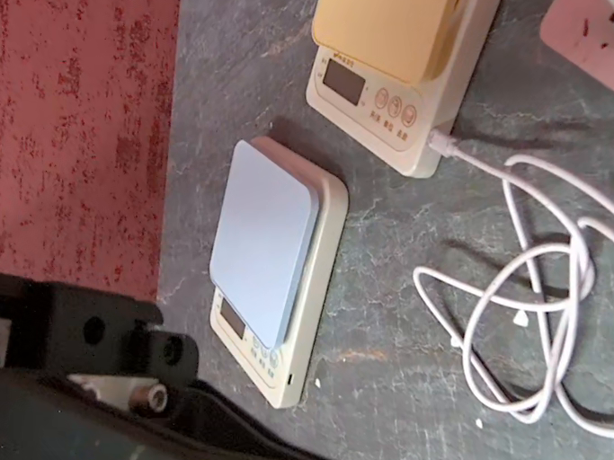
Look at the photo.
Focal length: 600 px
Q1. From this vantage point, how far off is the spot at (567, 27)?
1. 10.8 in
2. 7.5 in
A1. 1.

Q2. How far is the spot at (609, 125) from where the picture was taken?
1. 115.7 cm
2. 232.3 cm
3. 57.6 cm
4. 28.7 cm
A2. 4.

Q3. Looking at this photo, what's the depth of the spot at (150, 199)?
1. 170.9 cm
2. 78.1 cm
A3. 2.

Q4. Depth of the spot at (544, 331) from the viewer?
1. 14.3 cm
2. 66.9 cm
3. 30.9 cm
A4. 3.

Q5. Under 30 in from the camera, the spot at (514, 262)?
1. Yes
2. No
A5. 1.

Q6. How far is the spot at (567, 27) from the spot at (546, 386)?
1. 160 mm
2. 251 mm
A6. 1.

